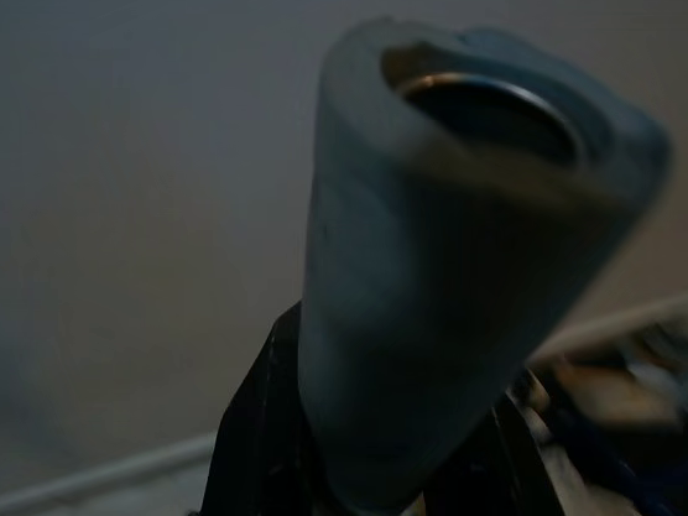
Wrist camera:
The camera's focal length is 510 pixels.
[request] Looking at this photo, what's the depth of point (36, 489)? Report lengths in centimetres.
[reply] That's 51.3 cm.
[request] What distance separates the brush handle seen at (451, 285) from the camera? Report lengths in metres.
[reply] That's 0.052 m.
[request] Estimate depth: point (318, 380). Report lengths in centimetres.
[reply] Roughly 6.2 cm.
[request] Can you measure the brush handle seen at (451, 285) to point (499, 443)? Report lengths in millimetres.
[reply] Straight line: 29 mm.
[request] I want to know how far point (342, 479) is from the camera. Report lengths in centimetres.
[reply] 6.9 cm or so.
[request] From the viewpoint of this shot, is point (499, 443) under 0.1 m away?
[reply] Yes.
